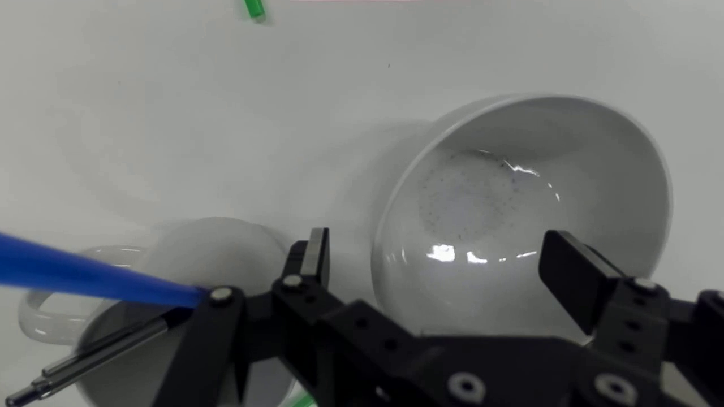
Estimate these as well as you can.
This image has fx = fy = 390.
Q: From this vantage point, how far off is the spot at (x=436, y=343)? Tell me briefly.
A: In this image, the depth of the spot at (x=436, y=343) is roughly 8.4 cm.
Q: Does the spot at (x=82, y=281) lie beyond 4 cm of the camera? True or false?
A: True
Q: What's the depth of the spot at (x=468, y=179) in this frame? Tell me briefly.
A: The z-distance from the camera to the spot at (x=468, y=179) is 25.1 cm.
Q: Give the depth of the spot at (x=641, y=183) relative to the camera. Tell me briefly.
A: The spot at (x=641, y=183) has a depth from the camera of 19.4 cm.
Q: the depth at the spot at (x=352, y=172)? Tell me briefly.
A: The z-distance from the camera to the spot at (x=352, y=172) is 24.4 cm.
